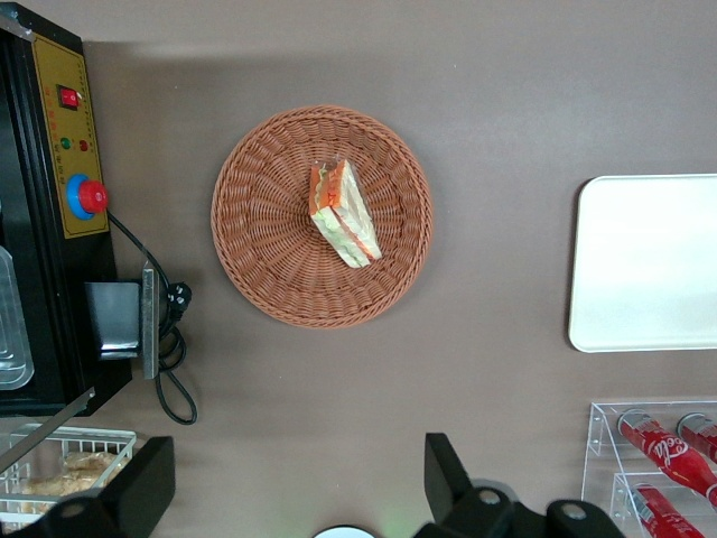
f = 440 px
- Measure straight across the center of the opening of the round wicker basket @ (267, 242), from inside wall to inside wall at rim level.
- about 10.7 in
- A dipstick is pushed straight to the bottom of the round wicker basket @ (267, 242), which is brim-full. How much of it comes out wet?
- about 1.7 in
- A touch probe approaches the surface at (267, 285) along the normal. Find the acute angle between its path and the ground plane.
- about 41 degrees
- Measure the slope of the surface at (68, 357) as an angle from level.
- about 49 degrees
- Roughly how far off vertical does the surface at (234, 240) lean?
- about 33 degrees
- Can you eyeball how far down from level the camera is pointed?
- about 79 degrees
